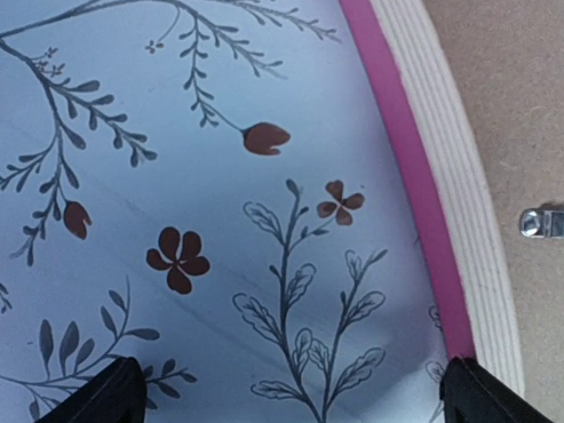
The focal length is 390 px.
1. distance camera pixel (515, 52)
[centimeters] Number only.
9.4
2. distance camera pixel (271, 63)
[centimeters] Number only.
10.1
3. distance camera pixel (2, 65)
[centimeters] Number only.
9.5
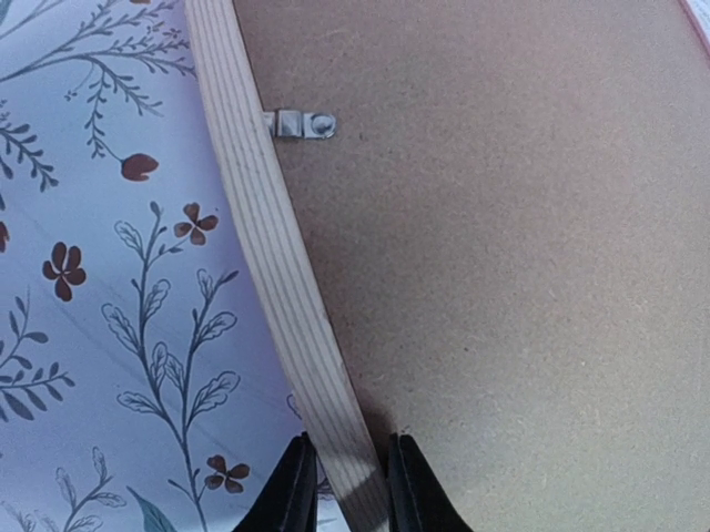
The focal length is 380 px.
4. distance camera pixel (346, 57)
[centimeters] Number only.
10.7
5. distance camera pixel (154, 67)
[centimeters] Number only.
10.1
6. distance camera pixel (170, 390)
[centimeters] Number only.
9.7
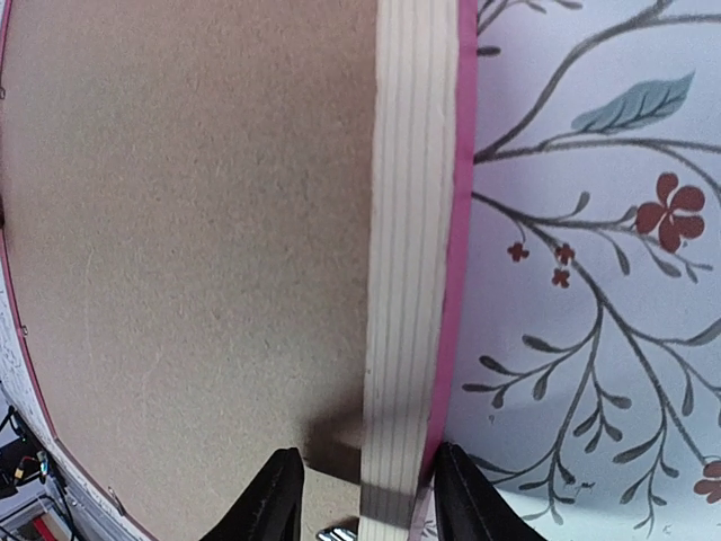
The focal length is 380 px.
7. distance camera pixel (154, 233)
[centimeters] Number only.
11.1
8. distance camera pixel (261, 321)
[centimeters] Number only.
10.0
9. distance camera pixel (421, 224)
[centimeters] Number only.
6.9
